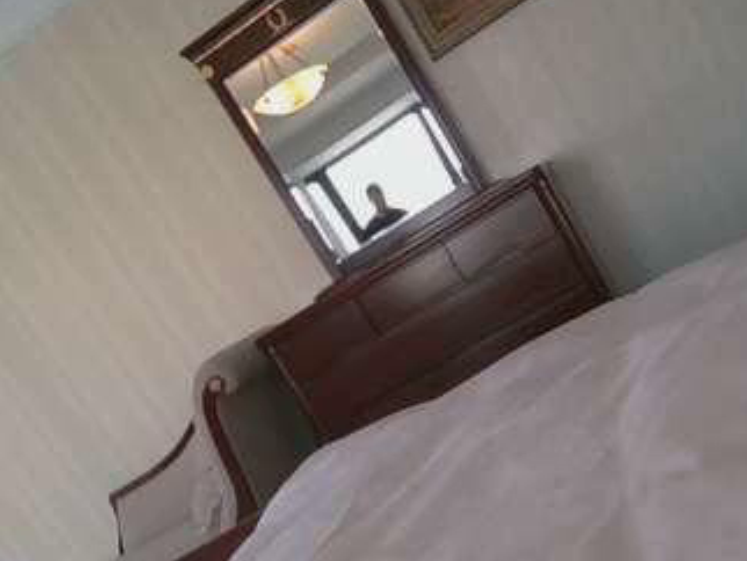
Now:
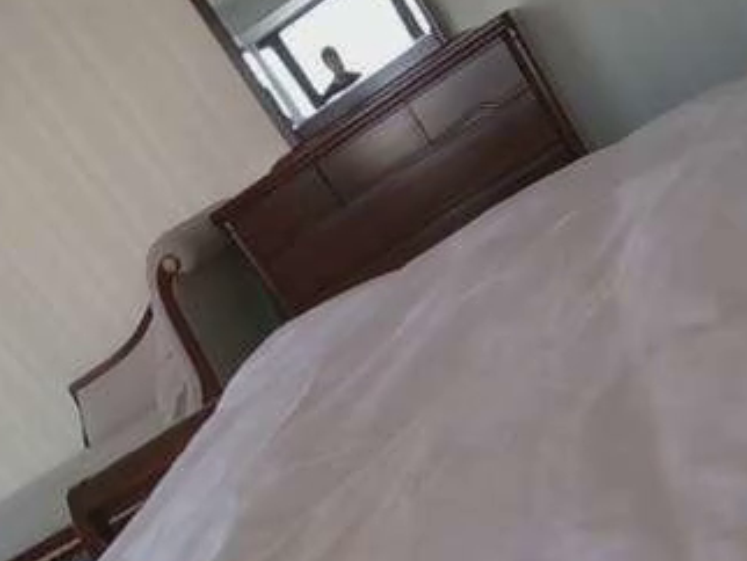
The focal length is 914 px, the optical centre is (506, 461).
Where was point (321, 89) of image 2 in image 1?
[363, 223]
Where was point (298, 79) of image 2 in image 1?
[341, 214]
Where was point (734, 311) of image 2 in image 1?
[712, 461]
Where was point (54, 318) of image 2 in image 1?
[101, 430]
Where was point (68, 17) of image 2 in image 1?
[138, 160]
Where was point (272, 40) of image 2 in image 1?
[319, 177]
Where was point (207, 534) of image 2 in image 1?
out of view
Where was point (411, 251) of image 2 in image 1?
[442, 378]
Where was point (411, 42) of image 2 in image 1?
[450, 188]
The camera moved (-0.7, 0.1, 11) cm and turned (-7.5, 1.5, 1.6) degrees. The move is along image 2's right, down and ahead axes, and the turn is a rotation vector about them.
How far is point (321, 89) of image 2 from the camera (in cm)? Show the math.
In image 1: (363, 223)
Lens distortion: small
Corrected for the turn = (363, 223) rotated by (7.5, -1.5, -1.6) degrees = (323, 93)
Shift in y = 93 - 89 = 4 px, too small to triangulate
Estimated depth: about 322.0 cm
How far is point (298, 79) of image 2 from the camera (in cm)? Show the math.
In image 1: (341, 214)
Lens distortion: small
Corrected for the turn = (341, 214) rotated by (7.5, -1.5, -1.6) degrees = (299, 84)
Shift in y = 84 - 79 = 5 px, too small to triangulate
Estimated depth: about 320.6 cm
